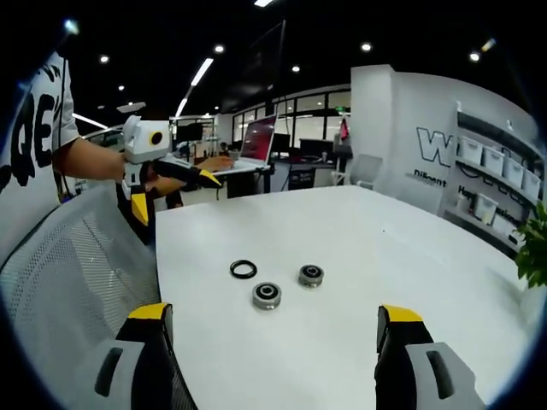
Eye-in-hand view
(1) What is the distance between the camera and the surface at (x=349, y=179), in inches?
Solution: 90.3 inches.
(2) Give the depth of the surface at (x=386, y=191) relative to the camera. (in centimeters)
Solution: 191.2 centimeters.
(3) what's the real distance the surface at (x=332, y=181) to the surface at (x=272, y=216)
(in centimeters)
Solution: 220.6 centimeters.
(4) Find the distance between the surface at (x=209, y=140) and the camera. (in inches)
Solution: 159.2 inches.
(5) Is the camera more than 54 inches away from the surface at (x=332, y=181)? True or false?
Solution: True.
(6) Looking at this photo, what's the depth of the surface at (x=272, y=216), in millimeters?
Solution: 543 millimeters.
